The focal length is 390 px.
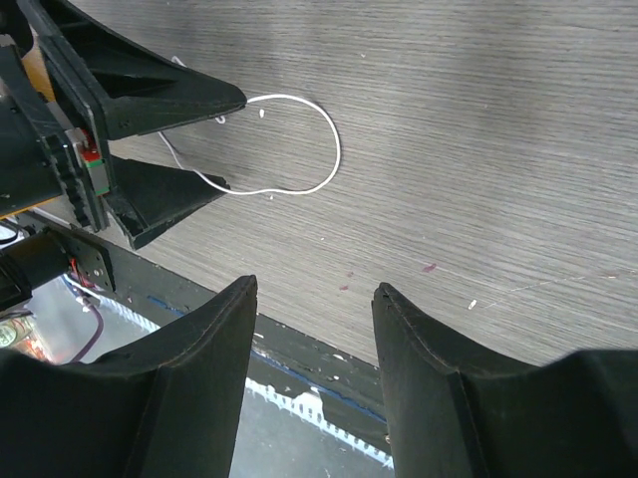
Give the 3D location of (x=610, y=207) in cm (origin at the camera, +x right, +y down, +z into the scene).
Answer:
(13.8, -1.5, 18.4)

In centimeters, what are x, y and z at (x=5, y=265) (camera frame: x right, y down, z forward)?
(-37.1, 3.2, 45.5)

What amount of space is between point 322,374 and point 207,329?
11.66 inches

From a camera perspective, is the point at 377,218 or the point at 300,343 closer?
the point at 377,218

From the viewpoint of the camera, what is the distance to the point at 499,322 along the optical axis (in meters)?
0.243

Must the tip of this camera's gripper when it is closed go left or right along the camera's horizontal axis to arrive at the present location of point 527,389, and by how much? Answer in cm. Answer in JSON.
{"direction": "right", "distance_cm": 2.7}

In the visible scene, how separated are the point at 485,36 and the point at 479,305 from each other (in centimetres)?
15.3

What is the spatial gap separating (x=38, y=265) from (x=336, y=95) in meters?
0.457

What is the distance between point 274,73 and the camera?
0.792 feet

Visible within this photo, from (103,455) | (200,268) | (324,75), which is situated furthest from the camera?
(200,268)

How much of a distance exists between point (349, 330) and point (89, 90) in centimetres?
24.0

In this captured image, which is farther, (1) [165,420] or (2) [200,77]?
(2) [200,77]

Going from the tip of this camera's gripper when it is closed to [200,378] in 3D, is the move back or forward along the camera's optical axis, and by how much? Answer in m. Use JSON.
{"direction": "back", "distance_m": 0.069}

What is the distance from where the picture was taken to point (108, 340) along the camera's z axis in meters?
0.611

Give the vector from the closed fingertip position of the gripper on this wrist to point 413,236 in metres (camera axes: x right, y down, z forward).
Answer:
(0.061, -0.019, 0.097)

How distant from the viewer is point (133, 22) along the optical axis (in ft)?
0.921

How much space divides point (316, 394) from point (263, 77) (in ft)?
0.956

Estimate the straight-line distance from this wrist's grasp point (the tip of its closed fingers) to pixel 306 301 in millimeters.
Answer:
183

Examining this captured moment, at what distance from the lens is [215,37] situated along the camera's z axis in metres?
0.251

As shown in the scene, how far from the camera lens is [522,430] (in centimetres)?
4.6

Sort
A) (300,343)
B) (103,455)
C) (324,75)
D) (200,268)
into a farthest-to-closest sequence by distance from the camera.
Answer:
(200,268) > (300,343) > (324,75) > (103,455)

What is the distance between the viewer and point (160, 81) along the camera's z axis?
0.657ft

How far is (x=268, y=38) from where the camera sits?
233 mm

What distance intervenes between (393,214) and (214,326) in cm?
17.2

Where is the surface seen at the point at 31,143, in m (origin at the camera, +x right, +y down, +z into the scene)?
(-0.143, -0.047, 0.190)

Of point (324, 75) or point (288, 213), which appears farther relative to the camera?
point (288, 213)

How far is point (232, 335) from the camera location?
0.353 feet
